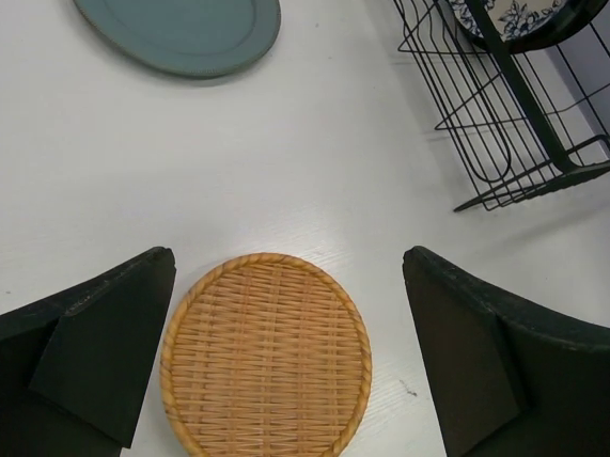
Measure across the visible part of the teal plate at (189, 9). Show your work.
Real size ≈ 20.7 cm
Edges: (80, 11), (279, 11)
Apparent size = 279 − 80 = 199 px
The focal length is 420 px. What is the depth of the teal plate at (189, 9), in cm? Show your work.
Depth = focal length × real size / apparent size = 420 × 20.7 / 199 = 43.7 cm
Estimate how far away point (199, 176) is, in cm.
38.6
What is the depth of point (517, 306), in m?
0.09
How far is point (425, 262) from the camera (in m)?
0.13
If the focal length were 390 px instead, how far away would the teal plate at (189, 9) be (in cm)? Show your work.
Depth = focal length × real size / apparent size = 390 × 20.7 / 199 = 40.6 cm
